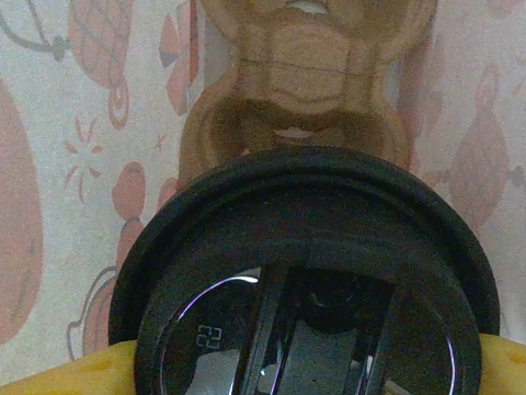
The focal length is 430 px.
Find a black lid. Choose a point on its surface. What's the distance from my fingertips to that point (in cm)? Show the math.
Where the fingertips would meet: pixel (308, 363), depth ≈ 9.3 cm
Black lid: pixel (332, 353), depth ≈ 8.1 cm
Ahead = object depth - fingertip depth = 8.1 - 9.3 = -1.2 cm
Right of the fingertips ≈ 0.4 cm
Down from the fingertips ≈ -0.7 cm
Total distance = √(ahead² + right² + down²) = √((-1.2)² + 0.4² + (-0.7)²) = 1.4 cm
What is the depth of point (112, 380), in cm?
7.5
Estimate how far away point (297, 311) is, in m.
0.078
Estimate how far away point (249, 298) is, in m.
0.077
